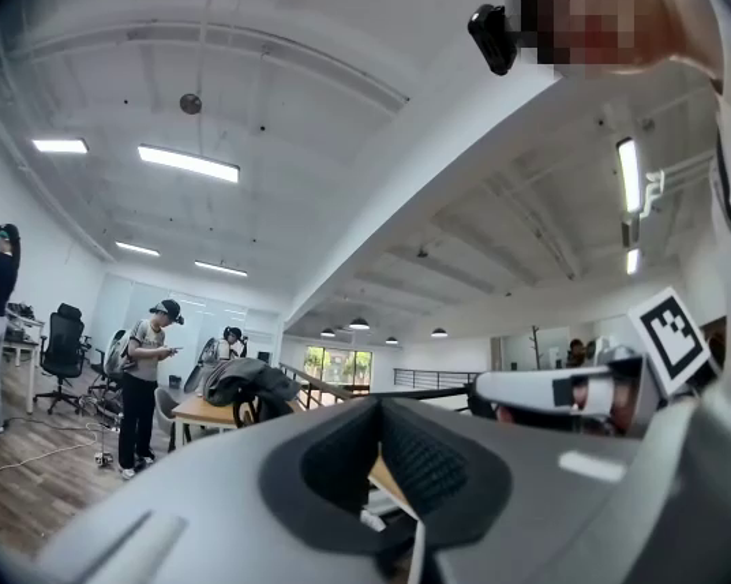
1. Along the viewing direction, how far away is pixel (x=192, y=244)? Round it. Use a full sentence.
In camera coordinates, pixel (x=192, y=244) has a depth of 4.5 m.
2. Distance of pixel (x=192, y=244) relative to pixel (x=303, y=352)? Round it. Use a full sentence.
The vector from pixel (x=303, y=352) to pixel (x=192, y=244) has a length of 4.9 m.
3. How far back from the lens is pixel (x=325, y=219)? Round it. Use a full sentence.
The z-distance from the camera to pixel (x=325, y=219) is 3.5 m.
